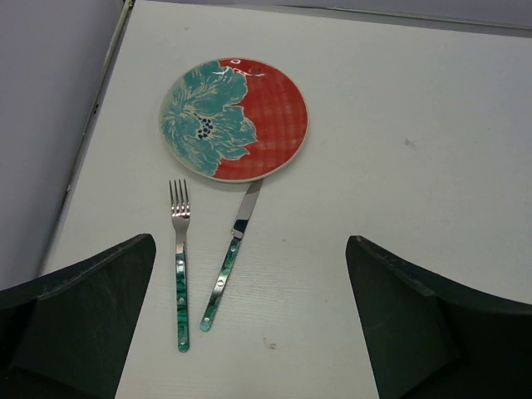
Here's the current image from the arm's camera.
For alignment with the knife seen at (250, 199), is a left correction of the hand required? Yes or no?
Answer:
Yes.
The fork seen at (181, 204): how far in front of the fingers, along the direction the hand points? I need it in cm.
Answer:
19.9 cm.
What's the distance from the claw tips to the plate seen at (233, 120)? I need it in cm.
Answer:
36.4 cm.
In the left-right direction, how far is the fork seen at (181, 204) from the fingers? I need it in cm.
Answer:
Left by 10.6 cm.
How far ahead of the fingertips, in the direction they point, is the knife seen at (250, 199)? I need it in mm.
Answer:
209 mm.
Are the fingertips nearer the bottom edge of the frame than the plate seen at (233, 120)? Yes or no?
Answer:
Yes.
